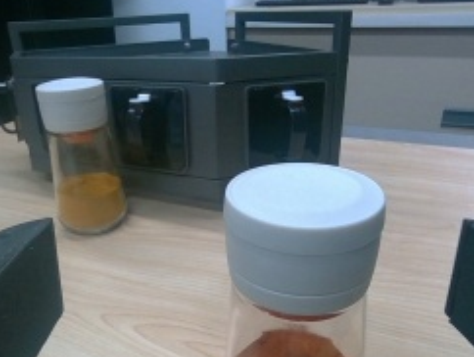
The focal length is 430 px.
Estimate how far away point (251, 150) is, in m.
0.440
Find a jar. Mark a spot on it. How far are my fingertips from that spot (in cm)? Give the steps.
Where the fingertips would meet: at (248, 231), depth ≈ 11.2 cm
Jar: at (89, 195), depth ≈ 41.6 cm
Forward = object depth - fingertip depth = 41.6 - 11.2 = 30.4 cm
Right of the fingertips ≈ -13.1 cm
Down from the fingertips ≈ -1.8 cm
Straight-line distance = √(forward² + right² + down²) = √(30.4² + (-13.1)² + (-1.8)²) = 33.2 cm
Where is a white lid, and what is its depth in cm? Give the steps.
Location: (69, 97)
Edge pixels: (39, 108), (104, 100)
Size in the image = √((104 - 39)² + (108 - 100)²) = 65 px
Real size ≈ 5.7 cm
Distance = focal length · real size / size in the image = 430 · 5.7 / 65 = 37.7 cm
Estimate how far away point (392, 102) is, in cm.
171.8
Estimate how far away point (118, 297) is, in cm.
33.8
